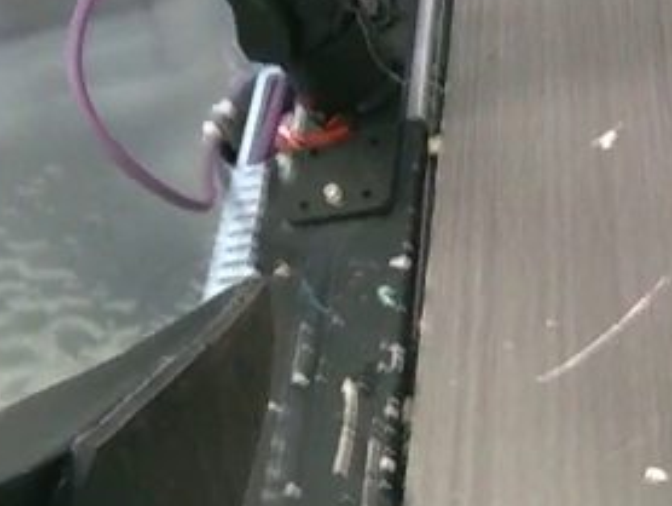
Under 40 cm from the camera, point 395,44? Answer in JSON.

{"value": false}

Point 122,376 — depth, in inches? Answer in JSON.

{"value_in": 4.3}

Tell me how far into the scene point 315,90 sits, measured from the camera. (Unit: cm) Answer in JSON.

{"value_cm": 56.6}

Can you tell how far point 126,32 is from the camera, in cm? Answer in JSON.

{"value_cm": 77.5}

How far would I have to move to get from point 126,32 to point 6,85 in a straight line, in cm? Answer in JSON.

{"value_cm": 11.0}

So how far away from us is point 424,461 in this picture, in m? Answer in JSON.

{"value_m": 0.455}

